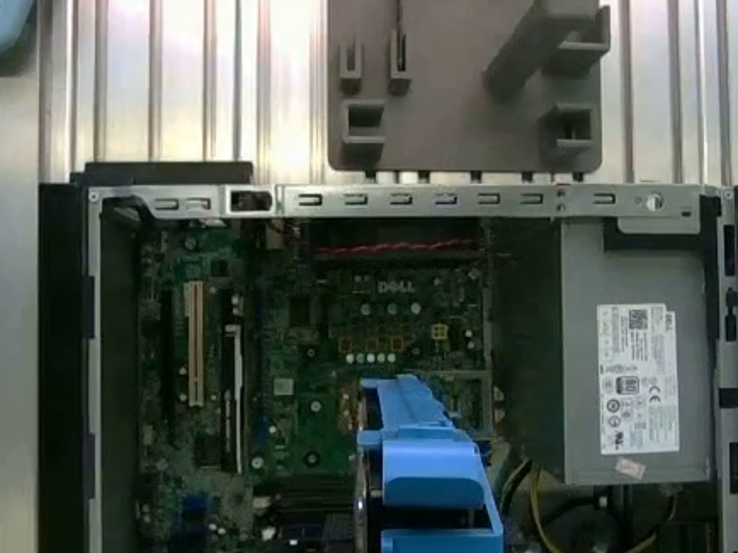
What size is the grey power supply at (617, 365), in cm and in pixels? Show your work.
Actual span ≈ 13.7 cm
Edges: (606, 220), (627, 483)
Span in pixels = √((627 - 606)² + (483 - 220)²) = 264 px
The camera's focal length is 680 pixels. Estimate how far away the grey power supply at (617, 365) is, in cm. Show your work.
Distance = focal length · actual span / span in pixels = 680 · 13.7 / 264 = 35.3 cm
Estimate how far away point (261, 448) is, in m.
0.474
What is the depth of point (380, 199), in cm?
32.9
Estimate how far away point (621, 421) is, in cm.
35.0
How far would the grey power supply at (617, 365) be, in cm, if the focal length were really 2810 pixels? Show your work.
Distance = focal length · actual span / span in pixels = 2810 · 13.7 / 264 = 145.8 cm
